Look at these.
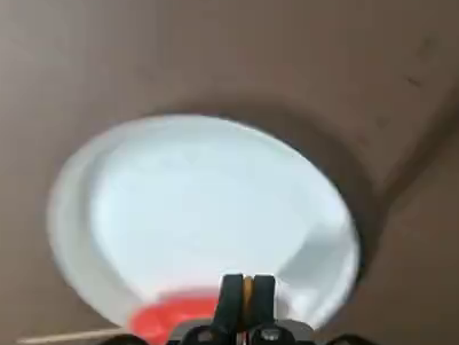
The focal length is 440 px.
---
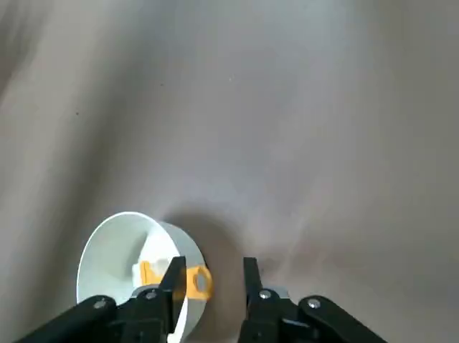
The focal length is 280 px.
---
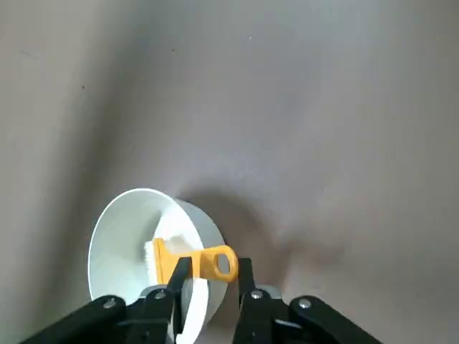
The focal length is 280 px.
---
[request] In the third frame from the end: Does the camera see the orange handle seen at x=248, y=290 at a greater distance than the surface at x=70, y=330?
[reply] nope
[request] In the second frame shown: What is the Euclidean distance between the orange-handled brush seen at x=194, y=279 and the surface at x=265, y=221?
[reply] The actual distance between the orange-handled brush seen at x=194, y=279 and the surface at x=265, y=221 is close to 2.8 inches.
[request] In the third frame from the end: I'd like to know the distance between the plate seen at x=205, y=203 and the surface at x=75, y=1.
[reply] The direct distance between the plate seen at x=205, y=203 and the surface at x=75, y=1 works out to 5.2 inches.
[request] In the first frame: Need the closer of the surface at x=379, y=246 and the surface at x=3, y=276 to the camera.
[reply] Of the surface at x=379, y=246 and the surface at x=3, y=276, the shallower in depth is the surface at x=379, y=246.
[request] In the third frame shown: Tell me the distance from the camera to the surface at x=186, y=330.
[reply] From the lens, the surface at x=186, y=330 is about 7.1 inches away.
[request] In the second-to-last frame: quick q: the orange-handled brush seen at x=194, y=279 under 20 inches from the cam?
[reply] yep
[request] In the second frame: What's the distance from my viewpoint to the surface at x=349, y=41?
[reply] From where the picture was taken, the surface at x=349, y=41 is about 8.0 inches away.
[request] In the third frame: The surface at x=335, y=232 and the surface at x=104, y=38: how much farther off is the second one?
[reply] The surface at x=104, y=38 sits deeper in the scene than the surface at x=335, y=232, by 5.6 inches.
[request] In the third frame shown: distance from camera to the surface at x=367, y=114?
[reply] From where the picture was taken, the surface at x=367, y=114 is about 6.7 inches away.
